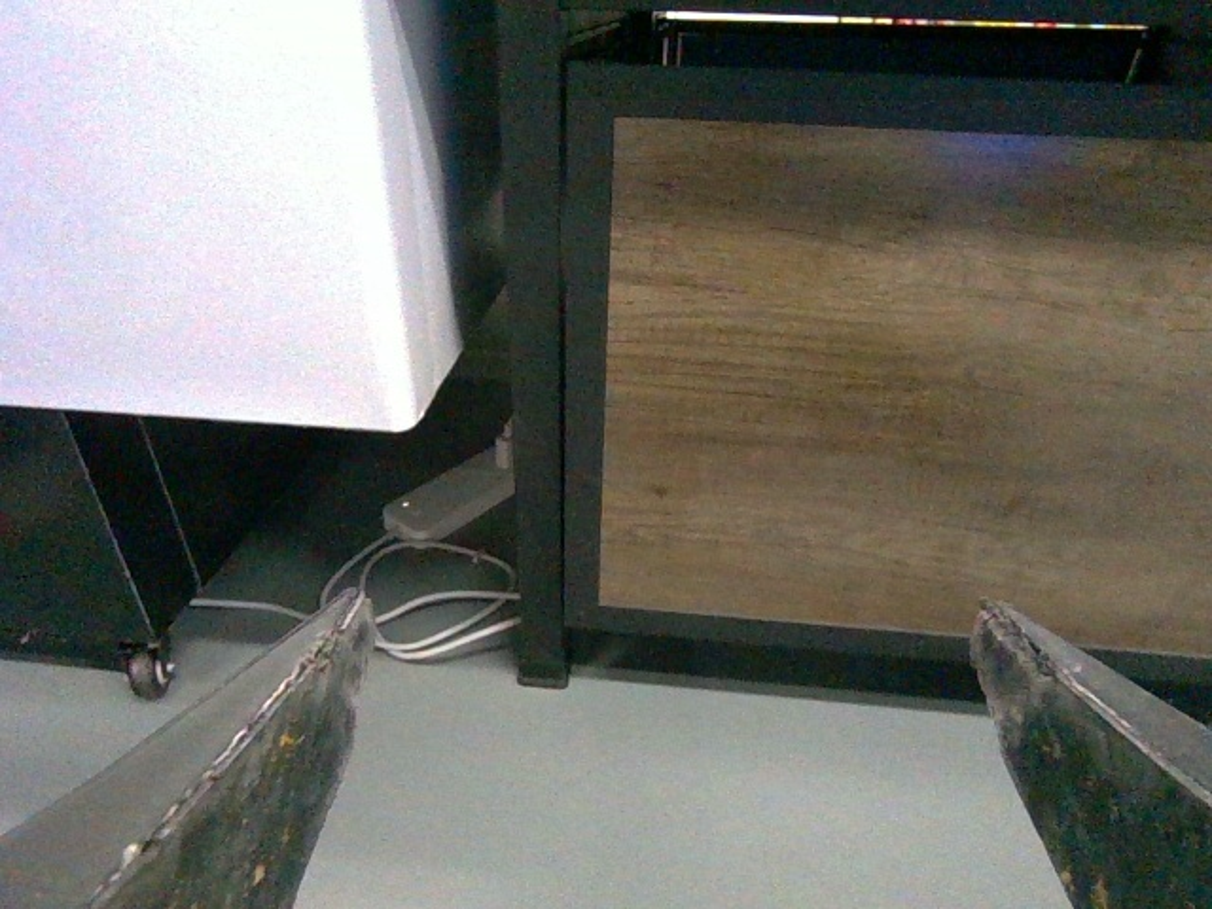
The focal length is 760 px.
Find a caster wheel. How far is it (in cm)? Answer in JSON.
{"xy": [148, 673], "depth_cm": 73.4}
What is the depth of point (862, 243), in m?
0.468
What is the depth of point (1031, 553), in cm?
58.0
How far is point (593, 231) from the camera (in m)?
0.484
